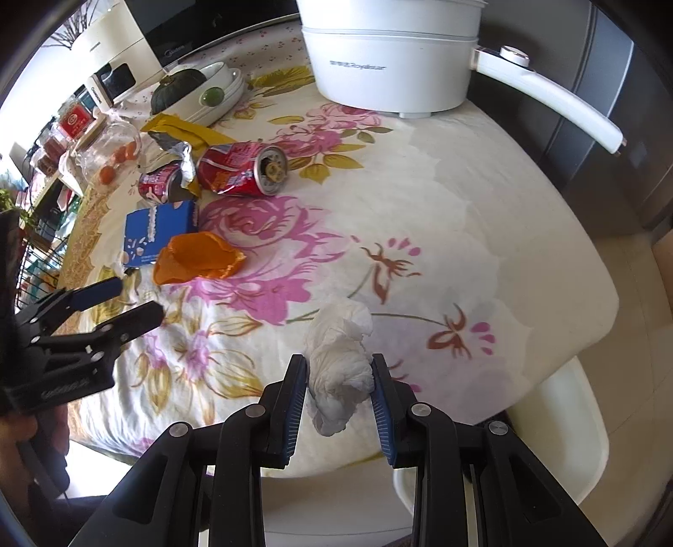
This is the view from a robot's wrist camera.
From the viewpoint of this photo, the crumpled white tissue at pixel (339, 370) is 11.0 centimetres away.
The scene depth at point (315, 367) is 11.6 centimetres.
The desk at pixel (484, 219) is at a depth of 19.1 centimetres.
The extra depth of point (187, 101) over point (506, 212) is 5.2 centimetres.
From the look of it, point (142, 430) is 16.9 centimetres from the camera.
